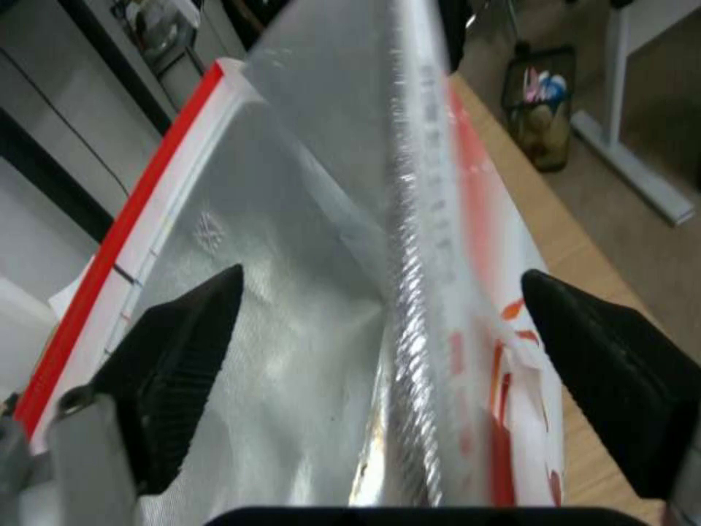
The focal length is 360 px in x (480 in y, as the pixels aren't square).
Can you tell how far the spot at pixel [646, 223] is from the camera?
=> 106.9 cm from the camera.
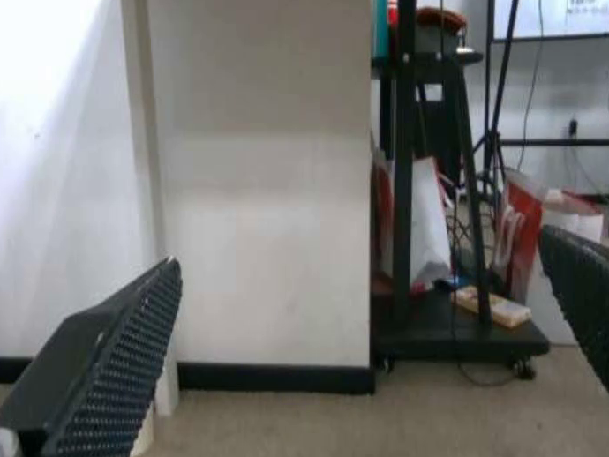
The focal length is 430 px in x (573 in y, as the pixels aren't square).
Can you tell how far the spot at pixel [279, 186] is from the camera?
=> 89.6 cm from the camera.
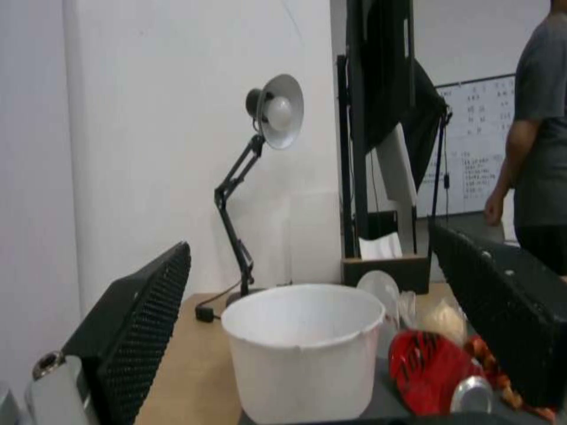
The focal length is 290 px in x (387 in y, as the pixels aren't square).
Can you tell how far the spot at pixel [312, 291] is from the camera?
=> 50.9 cm from the camera.
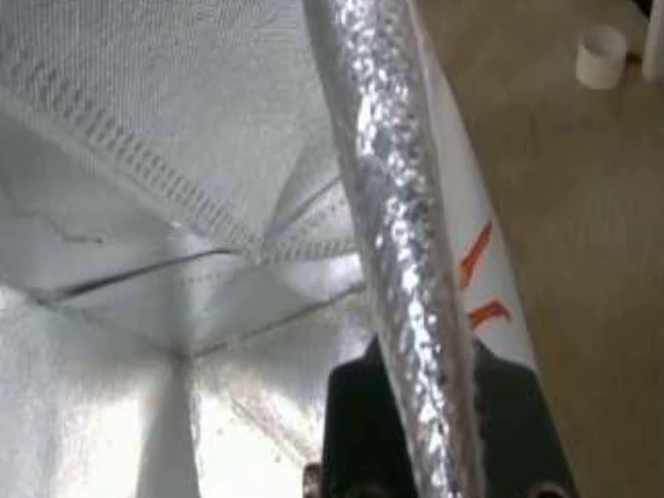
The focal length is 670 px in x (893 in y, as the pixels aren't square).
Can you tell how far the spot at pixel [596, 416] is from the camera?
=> 80.2 cm from the camera.
